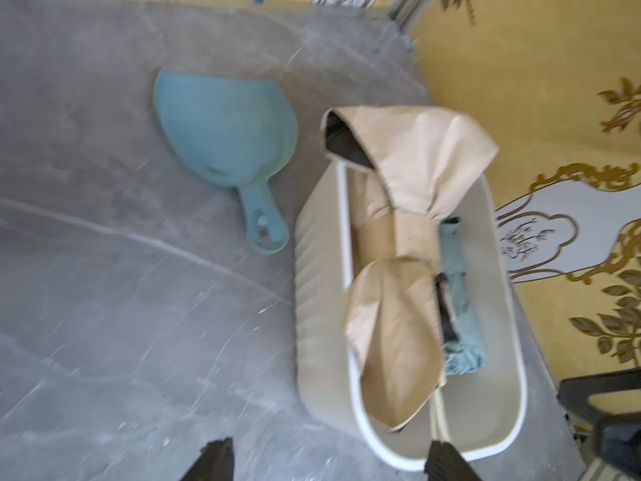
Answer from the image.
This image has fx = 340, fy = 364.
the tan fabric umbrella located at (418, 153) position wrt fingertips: right by 2.6 inches, up by 1.9 inches, forward by 7.2 inches
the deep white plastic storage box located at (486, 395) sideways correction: right by 5.4 inches
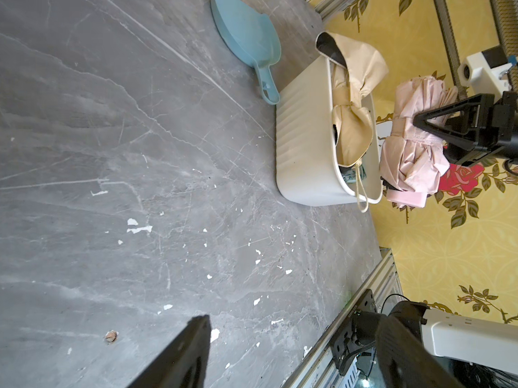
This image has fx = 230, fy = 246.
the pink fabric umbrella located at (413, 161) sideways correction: right by 8.1 inches
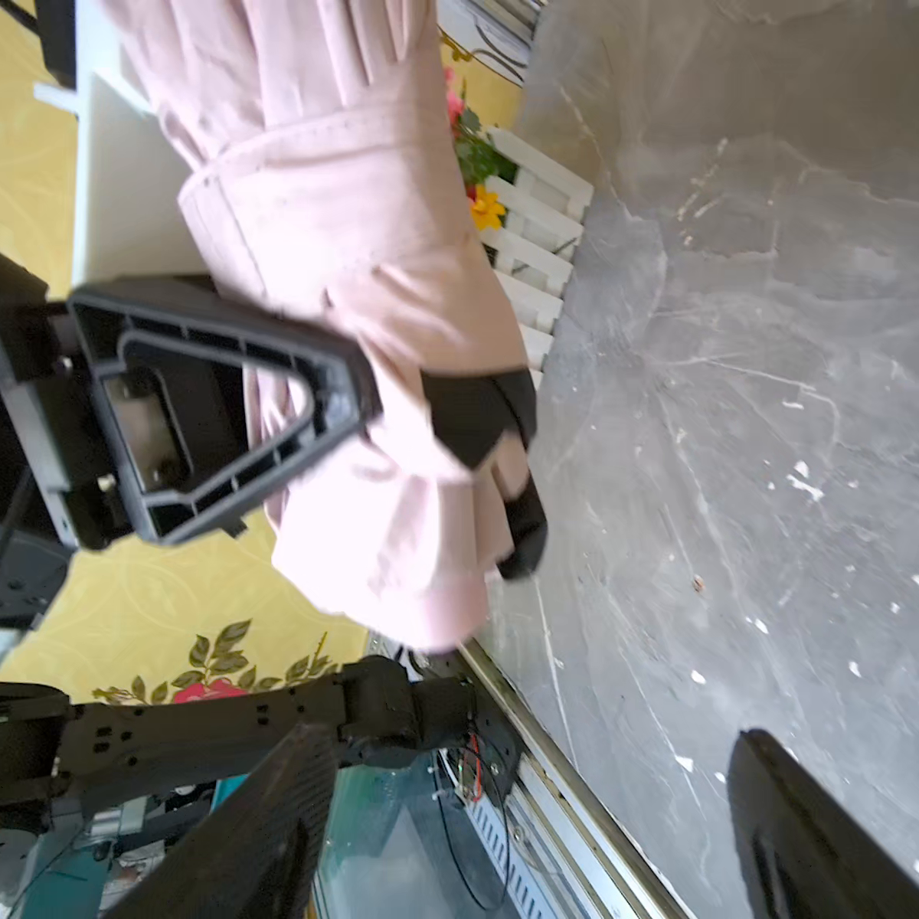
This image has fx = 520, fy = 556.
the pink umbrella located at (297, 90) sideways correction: left by 1.9 inches
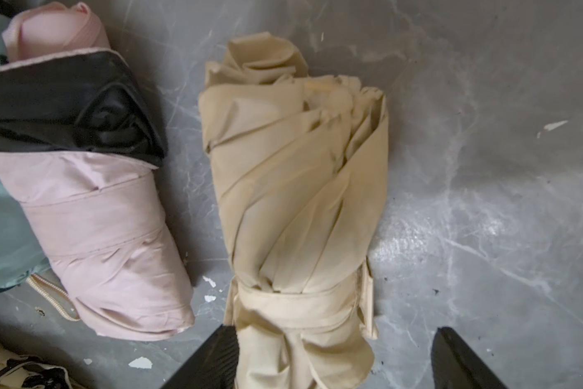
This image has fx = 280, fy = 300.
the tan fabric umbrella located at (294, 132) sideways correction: left by 0.5 inches
